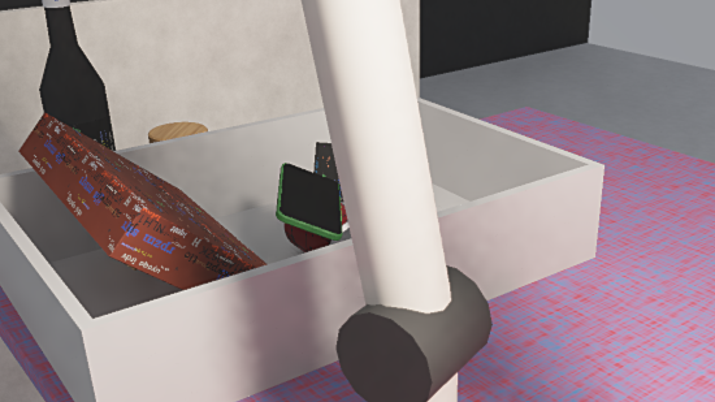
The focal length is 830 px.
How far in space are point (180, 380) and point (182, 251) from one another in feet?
0.391

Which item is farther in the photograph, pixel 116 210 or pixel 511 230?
pixel 511 230

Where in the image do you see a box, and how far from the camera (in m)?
(134, 210), 0.739 m

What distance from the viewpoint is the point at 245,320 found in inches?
29.09

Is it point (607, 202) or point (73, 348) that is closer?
point (73, 348)

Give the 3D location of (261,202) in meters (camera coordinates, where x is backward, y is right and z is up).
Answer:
(-1.173, -0.132, -0.002)

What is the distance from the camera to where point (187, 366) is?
0.720 meters

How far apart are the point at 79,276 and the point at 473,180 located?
52.2 centimetres

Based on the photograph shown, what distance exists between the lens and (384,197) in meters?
0.547

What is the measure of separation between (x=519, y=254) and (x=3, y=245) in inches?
21.51

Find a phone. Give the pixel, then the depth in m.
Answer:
(310, 202), 0.946 m

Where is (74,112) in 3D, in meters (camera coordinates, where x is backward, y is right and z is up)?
(-1.039, -0.340, 0.106)

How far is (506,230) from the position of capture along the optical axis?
0.894m

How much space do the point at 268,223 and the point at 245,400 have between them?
389mm

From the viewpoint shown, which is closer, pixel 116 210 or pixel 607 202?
pixel 116 210

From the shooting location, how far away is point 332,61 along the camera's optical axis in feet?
1.739

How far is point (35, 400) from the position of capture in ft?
5.093

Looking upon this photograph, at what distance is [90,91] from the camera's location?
1041mm

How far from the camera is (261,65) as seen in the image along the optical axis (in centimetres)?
162.2
